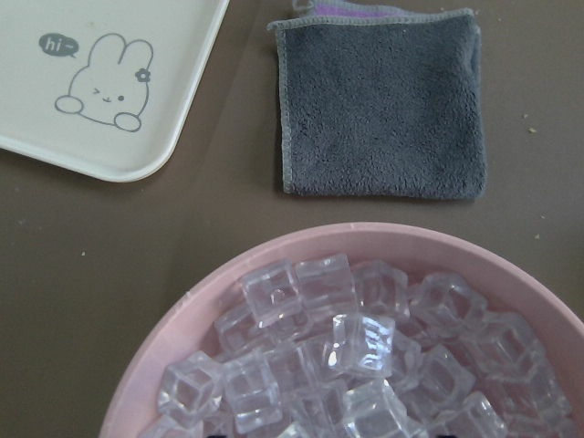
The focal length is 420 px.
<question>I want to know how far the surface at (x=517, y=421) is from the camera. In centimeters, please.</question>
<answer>18.2 centimeters</answer>
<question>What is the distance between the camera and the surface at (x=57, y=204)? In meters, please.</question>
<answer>0.268 meters</answer>
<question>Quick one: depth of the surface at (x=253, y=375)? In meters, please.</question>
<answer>0.186 meters</answer>
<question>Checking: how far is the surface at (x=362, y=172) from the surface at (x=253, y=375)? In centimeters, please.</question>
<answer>13.1 centimeters</answer>
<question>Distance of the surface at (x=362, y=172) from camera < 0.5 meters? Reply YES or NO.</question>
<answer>YES</answer>
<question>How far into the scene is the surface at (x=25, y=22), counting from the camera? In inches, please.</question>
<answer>11.4 inches</answer>
